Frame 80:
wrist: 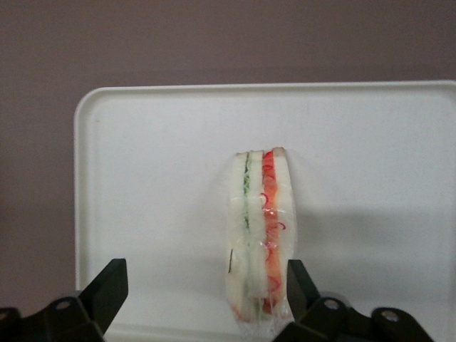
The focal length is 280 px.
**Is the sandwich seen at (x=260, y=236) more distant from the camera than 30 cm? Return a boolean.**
False

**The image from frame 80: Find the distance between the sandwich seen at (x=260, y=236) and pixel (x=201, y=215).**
9.1 cm

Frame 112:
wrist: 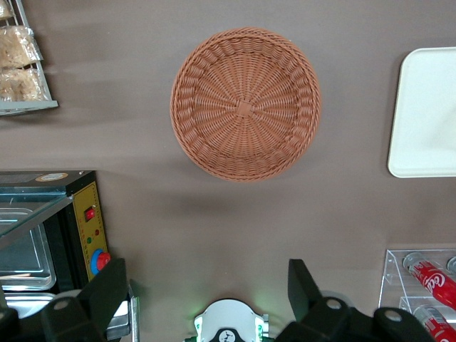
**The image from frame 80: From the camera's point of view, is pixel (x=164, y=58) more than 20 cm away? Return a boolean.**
True

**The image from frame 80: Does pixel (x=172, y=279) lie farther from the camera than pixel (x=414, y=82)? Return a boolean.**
True

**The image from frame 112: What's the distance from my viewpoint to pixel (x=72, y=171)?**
63.7 cm

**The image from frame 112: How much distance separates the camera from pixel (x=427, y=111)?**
57.8 cm

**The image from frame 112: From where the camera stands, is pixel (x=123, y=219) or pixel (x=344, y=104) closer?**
Pixel (x=344, y=104)

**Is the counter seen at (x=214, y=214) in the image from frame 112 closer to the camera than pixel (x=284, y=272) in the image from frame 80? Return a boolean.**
False

